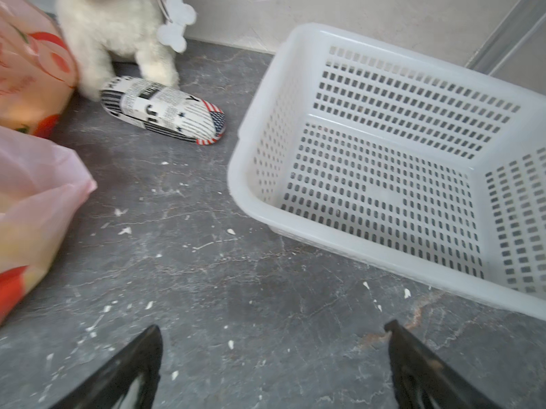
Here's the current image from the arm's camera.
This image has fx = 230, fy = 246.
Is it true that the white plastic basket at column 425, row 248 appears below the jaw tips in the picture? no
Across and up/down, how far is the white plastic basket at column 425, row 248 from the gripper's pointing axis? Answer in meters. right by 0.174 and down by 0.080
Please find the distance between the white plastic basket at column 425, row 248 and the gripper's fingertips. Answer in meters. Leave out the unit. 0.253
